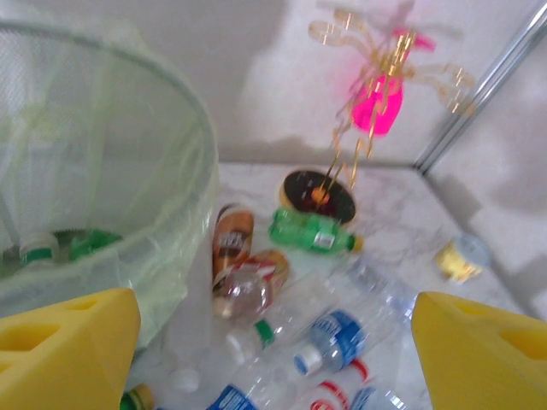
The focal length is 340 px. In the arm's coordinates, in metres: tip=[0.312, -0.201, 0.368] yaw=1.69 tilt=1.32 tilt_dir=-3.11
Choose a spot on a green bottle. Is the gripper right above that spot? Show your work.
Green bottle: at (85, 243)
Spot straight below the gripper: below the image
Gap right in the image ~ -0.157 m
Gap up in the image ~ 0.213 m
Image right, in the arm's axes = (cos(yaw), sin(yaw)) = (cos(1.69), sin(1.69)) = (-0.119, 0.993)
Image up, in the arm's axes = (-sin(yaw), cos(yaw)) = (-0.993, -0.119)
Move = gap right * image right + gap up * image up = -0.157 * (-0.119, 0.993) + 0.213 * (-0.993, -0.119) = (-0.193, -0.181) m
Goal = tip + move = (0.312, -0.201) + (-0.193, -0.181) = (0.119, -0.382) m
Distance to move = sqrt((-0.193)**2 + (-0.181)**2) = 0.265 m
Lined up (within 0.02 m)? 0.265 >= 0.02, so no
